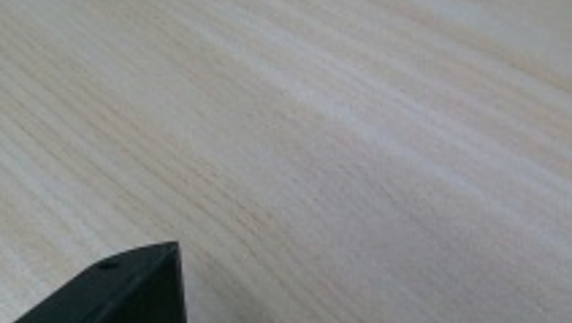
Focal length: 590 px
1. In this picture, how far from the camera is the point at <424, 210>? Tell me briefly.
Estimated at 10.9 centimeters.
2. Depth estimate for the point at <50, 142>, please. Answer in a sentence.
The point at <50, 142> sits about 13.3 centimeters away.
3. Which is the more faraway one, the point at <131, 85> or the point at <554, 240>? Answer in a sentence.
The point at <131, 85> is farther.
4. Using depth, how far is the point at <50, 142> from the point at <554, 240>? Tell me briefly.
About 10.3 centimeters apart.
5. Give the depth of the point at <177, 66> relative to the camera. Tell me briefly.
About 13.9 centimeters.
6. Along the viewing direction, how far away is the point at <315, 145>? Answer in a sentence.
The camera is 12.1 centimeters from the point at <315, 145>.
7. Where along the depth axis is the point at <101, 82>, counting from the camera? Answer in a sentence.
I'd estimate 14.0 centimeters.
